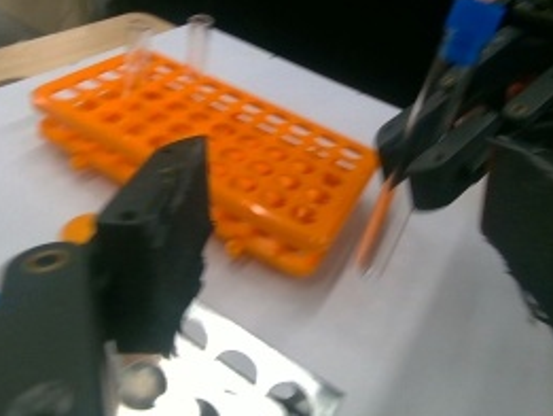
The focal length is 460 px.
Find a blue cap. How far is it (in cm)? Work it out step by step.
Position in the image: (477, 15)
Edges: (459, 63), (480, 1)
Size in pixels = sqrt((480 - 459)^2 + (63 - 1)^2) = 65 px
Real size ≈ 2.0 cm
Distance from the camera = focal length * real size / size in pixels = 460 * 2.0 / 65 = 14.2 cm
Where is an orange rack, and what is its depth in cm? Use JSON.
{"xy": [293, 170], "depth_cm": 32.3}
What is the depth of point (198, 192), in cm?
9.0
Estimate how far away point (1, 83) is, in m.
0.451
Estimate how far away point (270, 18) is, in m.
1.280
